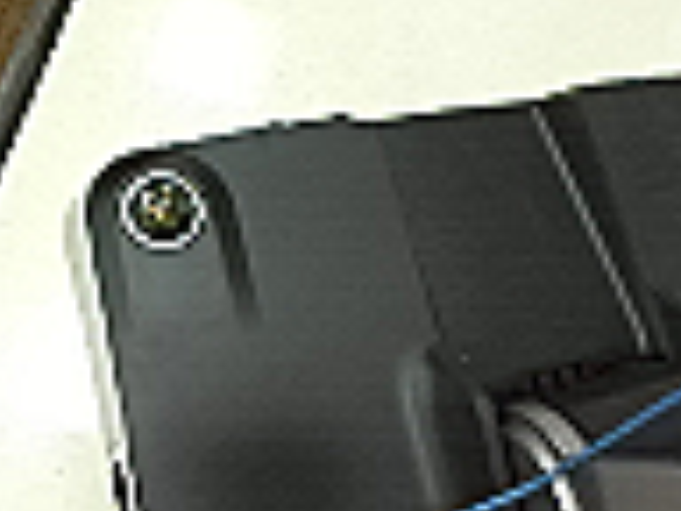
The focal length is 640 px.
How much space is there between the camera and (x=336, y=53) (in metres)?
0.843

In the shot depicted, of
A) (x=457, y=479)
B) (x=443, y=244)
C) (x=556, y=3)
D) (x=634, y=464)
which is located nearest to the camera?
(x=634, y=464)

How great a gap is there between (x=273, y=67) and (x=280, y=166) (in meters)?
0.396

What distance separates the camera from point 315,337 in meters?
0.429

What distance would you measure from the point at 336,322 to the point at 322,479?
0.102m

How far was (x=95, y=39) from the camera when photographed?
742 millimetres

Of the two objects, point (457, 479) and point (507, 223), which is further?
point (507, 223)

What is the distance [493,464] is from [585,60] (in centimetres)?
75.2

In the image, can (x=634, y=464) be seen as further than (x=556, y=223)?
No

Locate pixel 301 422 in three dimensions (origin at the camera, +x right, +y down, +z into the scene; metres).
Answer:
(-0.025, 0.107, 0.409)

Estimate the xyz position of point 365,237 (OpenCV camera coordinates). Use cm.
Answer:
(1.8, -1.2, 45.4)

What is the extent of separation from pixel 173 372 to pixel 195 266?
0.071 m

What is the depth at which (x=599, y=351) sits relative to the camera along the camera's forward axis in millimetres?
505

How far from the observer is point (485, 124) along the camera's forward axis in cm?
56.2

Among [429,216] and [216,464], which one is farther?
[429,216]

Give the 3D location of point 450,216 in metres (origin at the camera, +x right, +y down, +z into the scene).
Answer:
(0.088, -0.031, 0.513)

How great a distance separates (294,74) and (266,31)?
63 mm

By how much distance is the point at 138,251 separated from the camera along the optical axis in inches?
16.55

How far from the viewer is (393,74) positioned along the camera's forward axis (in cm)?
86.0

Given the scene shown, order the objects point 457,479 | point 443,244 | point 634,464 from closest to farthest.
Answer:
point 634,464 < point 457,479 < point 443,244

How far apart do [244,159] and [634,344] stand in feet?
1.107

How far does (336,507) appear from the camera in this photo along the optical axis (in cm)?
39.3

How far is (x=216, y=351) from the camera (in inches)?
16.33
